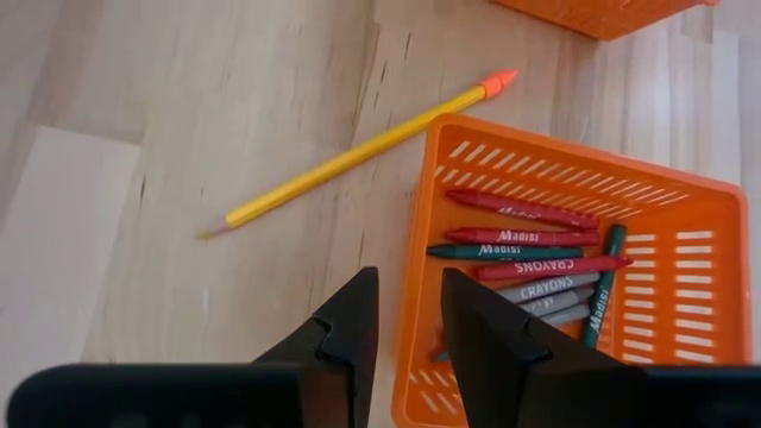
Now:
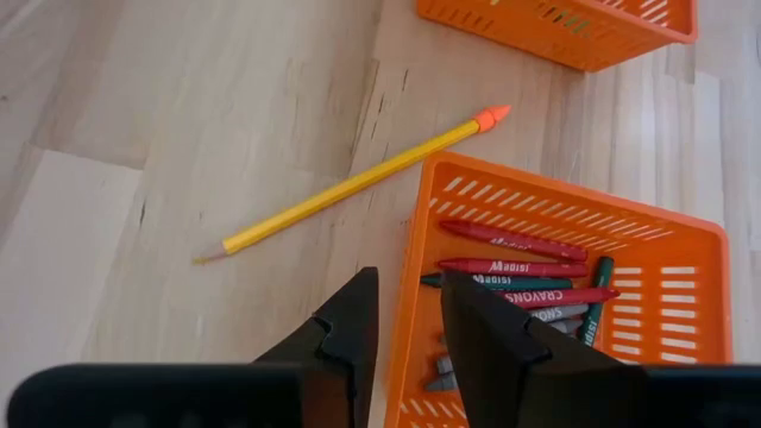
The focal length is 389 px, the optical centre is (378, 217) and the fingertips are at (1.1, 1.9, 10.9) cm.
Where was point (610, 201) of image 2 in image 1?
[623, 163]
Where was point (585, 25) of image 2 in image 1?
out of view
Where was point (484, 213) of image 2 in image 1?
[492, 180]
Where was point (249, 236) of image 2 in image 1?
[251, 209]
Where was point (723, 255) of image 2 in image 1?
[742, 217]
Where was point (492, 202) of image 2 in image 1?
[501, 168]
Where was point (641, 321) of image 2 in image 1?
[655, 288]
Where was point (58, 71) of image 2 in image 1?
[49, 42]
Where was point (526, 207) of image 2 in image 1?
[535, 172]
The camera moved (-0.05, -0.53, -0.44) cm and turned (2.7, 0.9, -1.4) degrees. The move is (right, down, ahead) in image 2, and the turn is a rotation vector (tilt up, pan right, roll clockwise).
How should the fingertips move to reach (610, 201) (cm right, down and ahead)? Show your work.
Match in image 1: (623, 163)
Lens distortion: small
Corrected for the turn = (623, 163) rotated by (-2.7, -0.9, 1.4) degrees = (614, 188)
Shift in y = 188 - 201 = -13 px
Pixels from centre = 188 - 217 = -29 px
Depth = (focal length * move down - pixels from centre * move ahead) / shift = (389 * (-0.53) - (-29) * (-0.44)) / (-13) = (-206.17 - 12.76) / (-13) = -218.93 / (-13) = 16.8 cm
Right of the camera = (x - centre x) * depth / focal length = (610 - 378) * 16.8 / 389 = 10.0 cm
Down from the camera = (y - centre y) * depth / focal length = (201 - 217) * 16.8 / 389 = -0.7 cm
From the fingertips = (right, down, depth) - fingertips = (10.0, -0.7, 16.8) - (1.1, 1.9, 10.9) = (8.9, -2.6, 5.9) cm
Between the fingers? no
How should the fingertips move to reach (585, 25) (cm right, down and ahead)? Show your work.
Match in image 1: out of view, so can't triangulate
Depth by eye ~ 20.0 cm
Right of the camera ~ 10.8 cm
Down from the camera ~ -10.0 cm
From the fingertips = (right, down, depth) - fingertips = (10.8, -10.0, 20.0) - (1.1, 1.9, 10.9) = (9.7, -11.9, 9.1) cm
Between the fingers? no
